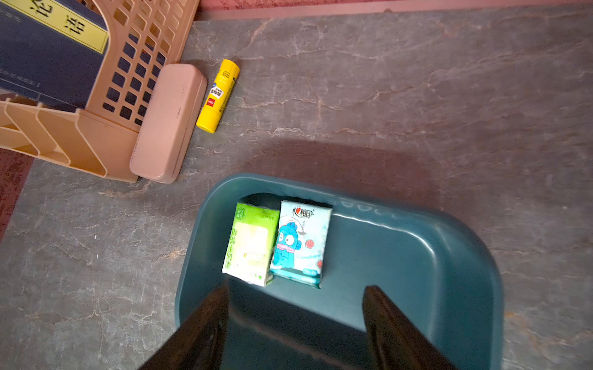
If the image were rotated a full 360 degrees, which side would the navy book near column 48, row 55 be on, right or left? Left
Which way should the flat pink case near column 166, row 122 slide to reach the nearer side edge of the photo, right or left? Left
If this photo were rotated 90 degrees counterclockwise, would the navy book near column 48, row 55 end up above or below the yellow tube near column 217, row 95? Below
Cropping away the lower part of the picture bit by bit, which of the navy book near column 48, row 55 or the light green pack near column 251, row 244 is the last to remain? The navy book
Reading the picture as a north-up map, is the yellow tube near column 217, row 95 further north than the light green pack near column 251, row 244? Yes
